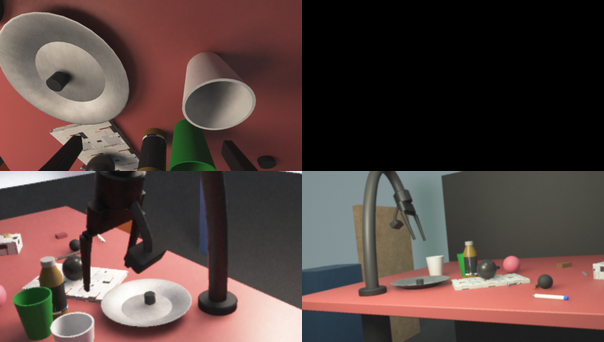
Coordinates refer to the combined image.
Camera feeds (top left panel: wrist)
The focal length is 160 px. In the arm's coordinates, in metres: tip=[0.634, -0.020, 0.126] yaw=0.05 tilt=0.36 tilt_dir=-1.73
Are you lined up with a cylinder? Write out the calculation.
Cylinder: pixel (57, 81)
Where the gripper would land: (162, 46)
Offset right in the picture ≈ -0.161 m
Offset up in the picture ≈ -0.055 m
Picture right, in the arm's axes = (cos(yaw), sin(yaw)) = (cos(0.05), sin(0.05)) = (0.999, 0.050)
Picture up, in the arm's axes = (-sin(yaw), cos(yaw)) = (-0.050, 0.999)
Move = offset right × picture right + offset up × picture up = -0.161 × (0.999, 0.050) + (-0.055) × (-0.050, 0.999) = (-0.158, -0.063) m
Goal = tip + move = (0.634, -0.020) + (-0.158, -0.063) = (0.476, -0.083) m
Length of the move = √((-0.158)² + (-0.063)²) = 0.170 m
Lined up (within 0.02 m)? 0.170 ≥ 0.02, so no
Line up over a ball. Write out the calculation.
Ball: pixel (100, 163)
Where the gripper would land: (162, 46)
Offset right in the picture ≈ -0.119 m
Offset up in the picture ≈ -0.256 m
Picture right, in the arm's axes = (cos(yaw), sin(yaw)) = (cos(0.05), sin(0.05)) = (0.999, 0.050)
Picture up, in the arm's axes = (-sin(yaw), cos(yaw)) = (-0.050, 0.999)
Move = offset right × picture right + offset up × picture up = -0.119 × (0.999, 0.050) + (-0.256) × (-0.050, 0.999) = (-0.106, -0.262) m
Goal = tip + move = (0.634, -0.020) + (-0.106, -0.262) = (0.528, -0.282) m
Length of the move = √((-0.106)² + (-0.262)²) = 0.283 m
Lined up before moving (within 0.02 m)? 0.283 ≥ 0.02, so no
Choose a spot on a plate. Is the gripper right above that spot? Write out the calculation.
Plate: pixel (69, 54)
Where the gripper would land: (162, 46)
Offset right in the picture ≈ -0.144 m
Offset up in the picture ≈ -0.019 m
Picture right, in the arm's axes = (cos(yaw), sin(yaw)) = (cos(0.05), sin(0.05)) = (0.999, 0.050)
Picture up, in the arm's axes = (-sin(yaw), cos(yaw)) = (-0.050, 0.999)
Move = offset right × picture right + offset up × picture up = -0.144 × (0.999, 0.050) + (-0.019) × (-0.050, 0.999) = (-0.143, -0.026) m
Goal = tip + move = (0.634, -0.020) + (-0.143, -0.026) = (0.491, -0.046) m
Length of the move = √((-0.143)² + (-0.026)²) = 0.145 m
Lined up (within 0.02 m)? 0.145 ≥ 0.02, so no
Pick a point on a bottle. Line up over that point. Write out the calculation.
Bottle: pixel (153, 150)
Where the gripper would land: (162, 46)
Offset right in the picture ≈ -0.006 m
Offset up in the picture ≈ -0.178 m
Picture right, in the arm's axes = (cos(yaw), sin(yaw)) = (cos(0.05), sin(0.05)) = (0.999, 0.050)
Picture up, in the arm's axes = (-sin(yaw), cos(yaw)) = (-0.050, 0.999)
Move = offset right × picture right + offset up × picture up = -0.006 × (0.999, 0.050) + (-0.178) × (-0.050, 0.999) = (0.003, -0.178) m
Goal = tip + move = (0.634, -0.020) + (0.003, -0.178) = (0.637, -0.198) m
Length of the move = √(0.003² + (-0.178)²) = 0.178 m
Lined up before moving (within 0.02 m)? 0.178 ≥ 0.02, so no
